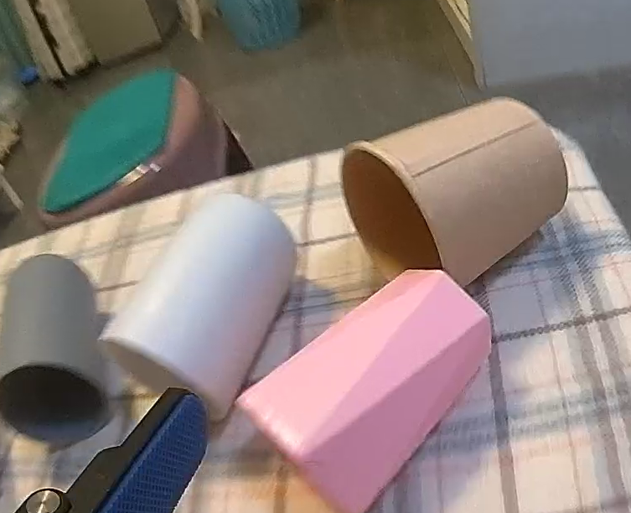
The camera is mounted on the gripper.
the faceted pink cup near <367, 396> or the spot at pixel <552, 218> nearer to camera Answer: faceted pink cup near <367, 396>
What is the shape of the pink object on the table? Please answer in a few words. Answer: Tapered, with flat facets.
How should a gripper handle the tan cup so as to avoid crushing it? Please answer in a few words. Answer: Grip its sides gently.
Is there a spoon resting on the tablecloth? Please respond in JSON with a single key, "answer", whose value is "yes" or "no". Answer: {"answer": "no"}
